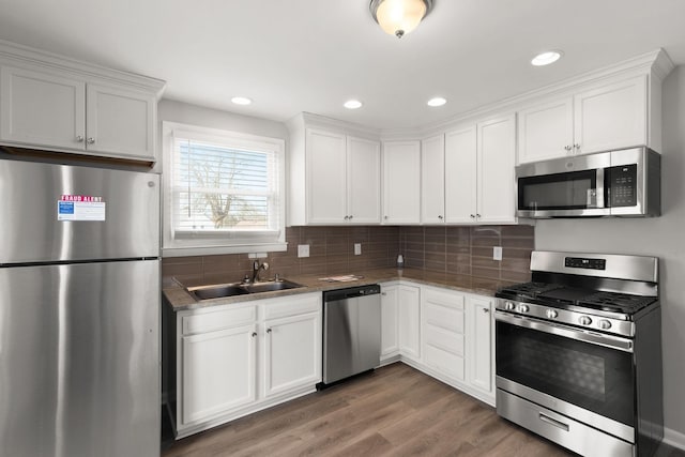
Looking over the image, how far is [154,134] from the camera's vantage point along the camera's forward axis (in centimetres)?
223

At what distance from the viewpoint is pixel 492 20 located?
5.37 feet

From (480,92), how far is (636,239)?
4.88ft

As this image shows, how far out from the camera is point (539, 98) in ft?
8.16

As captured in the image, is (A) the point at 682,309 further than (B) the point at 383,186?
No

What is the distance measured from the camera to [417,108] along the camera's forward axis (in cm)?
290

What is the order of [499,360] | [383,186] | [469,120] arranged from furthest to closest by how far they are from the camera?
[383,186] > [469,120] > [499,360]

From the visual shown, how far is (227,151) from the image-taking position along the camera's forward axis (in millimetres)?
2986

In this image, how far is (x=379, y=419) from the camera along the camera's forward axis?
2432mm

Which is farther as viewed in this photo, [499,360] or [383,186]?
[383,186]

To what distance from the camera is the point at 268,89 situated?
2459 millimetres

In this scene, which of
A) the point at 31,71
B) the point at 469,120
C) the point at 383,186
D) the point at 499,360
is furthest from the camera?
the point at 383,186

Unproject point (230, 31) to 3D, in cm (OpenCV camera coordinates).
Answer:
(-58, -102, 173)

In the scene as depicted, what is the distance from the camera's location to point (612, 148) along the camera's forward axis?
2.13 meters

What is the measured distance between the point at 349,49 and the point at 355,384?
103 inches

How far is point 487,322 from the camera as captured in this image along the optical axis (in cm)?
256

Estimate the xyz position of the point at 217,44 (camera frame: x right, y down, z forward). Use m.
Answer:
(-0.69, -1.02, 1.85)

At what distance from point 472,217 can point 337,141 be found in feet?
4.75

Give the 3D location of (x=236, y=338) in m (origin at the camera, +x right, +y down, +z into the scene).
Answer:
(-0.76, 0.79, 2.38)

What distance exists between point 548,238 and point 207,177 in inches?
114

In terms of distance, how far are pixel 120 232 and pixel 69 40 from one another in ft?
3.50

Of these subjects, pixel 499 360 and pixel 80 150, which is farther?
pixel 499 360

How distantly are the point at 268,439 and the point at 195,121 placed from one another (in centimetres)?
249
